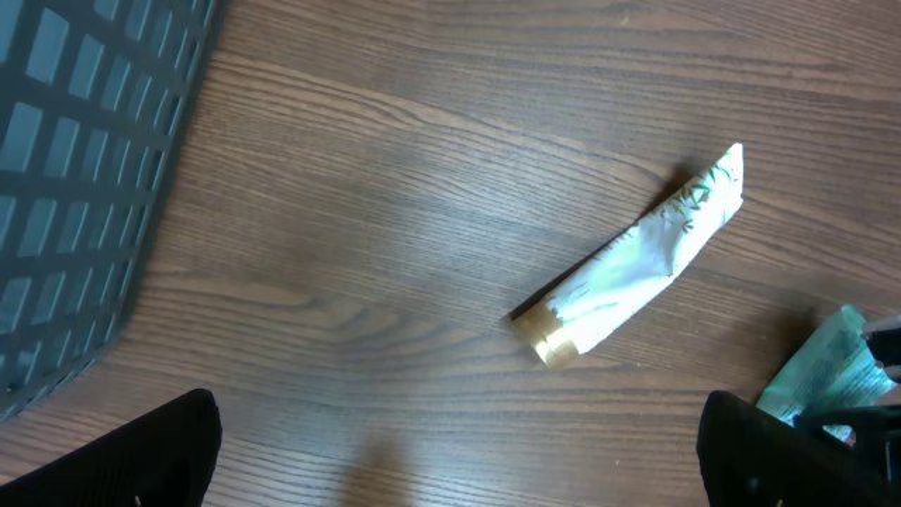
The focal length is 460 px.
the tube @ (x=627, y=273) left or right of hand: right
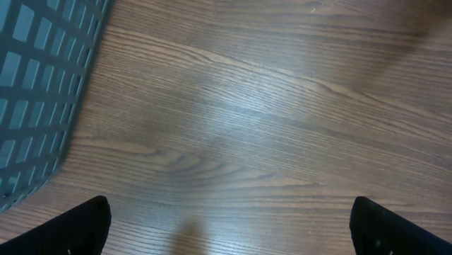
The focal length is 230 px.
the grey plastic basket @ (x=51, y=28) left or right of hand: left
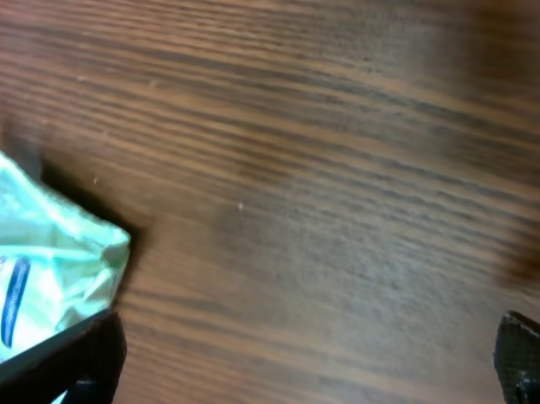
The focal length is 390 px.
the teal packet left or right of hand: left
